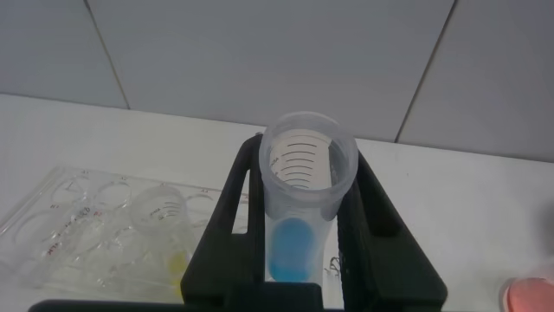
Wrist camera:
Okay, point (235, 120) versus point (209, 282): which one's closer to the camera?
=> That would be point (209, 282).
How far off is point (209, 59) from whoever took this picture?
=> Somewhere near 349 millimeters.
Could you tell me how far apart point (428, 289) and point (543, 94) really are?
=> About 374 millimeters.
Give me the depth of point (149, 82).
=> Looks like 387 millimeters.
distance point (209, 59) and point (149, 82)
=> My estimate is 101 millimeters.
Compare the depth of point (543, 94) and point (428, 289). Which is farther?
=> It's point (543, 94).
distance camera point (428, 248)
=> It's 275 millimeters away.
